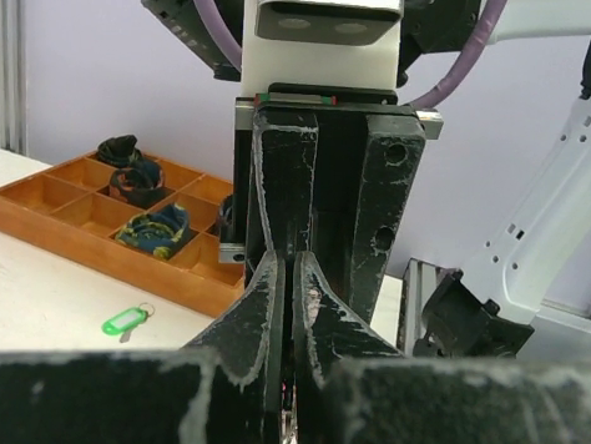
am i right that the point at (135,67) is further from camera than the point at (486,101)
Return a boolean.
True

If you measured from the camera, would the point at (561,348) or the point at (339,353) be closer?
The point at (339,353)

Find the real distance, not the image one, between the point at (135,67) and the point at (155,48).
2.0 inches

